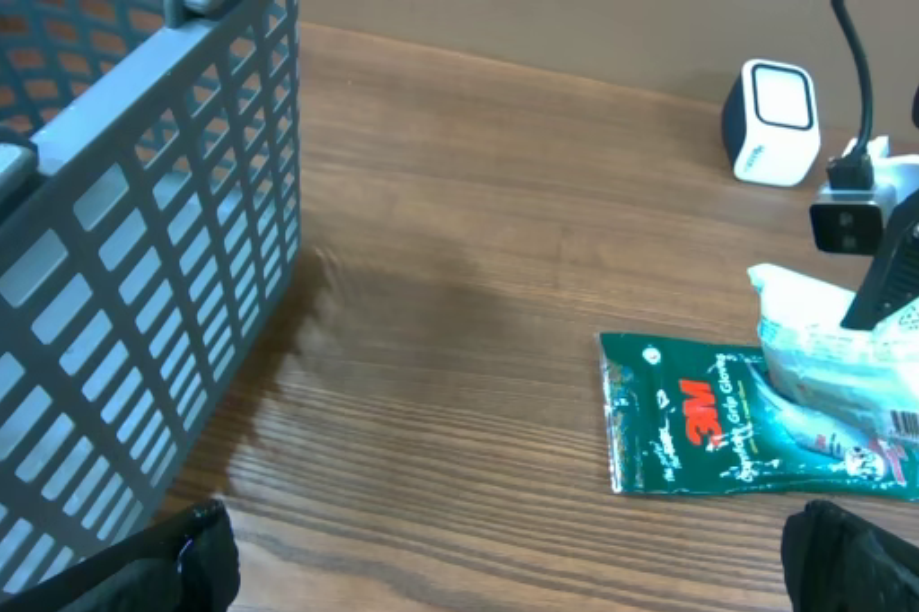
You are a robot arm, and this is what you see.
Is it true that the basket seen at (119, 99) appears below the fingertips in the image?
No.
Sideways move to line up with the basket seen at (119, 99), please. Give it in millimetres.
Maybe 145 millimeters left.
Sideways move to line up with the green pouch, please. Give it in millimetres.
Maybe 148 millimeters right.
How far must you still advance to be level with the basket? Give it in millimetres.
Close to 153 millimeters.
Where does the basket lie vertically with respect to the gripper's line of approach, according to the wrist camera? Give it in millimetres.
Should be 53 millimeters up.
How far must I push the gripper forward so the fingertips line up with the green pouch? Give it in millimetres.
About 296 millimeters along the axis.
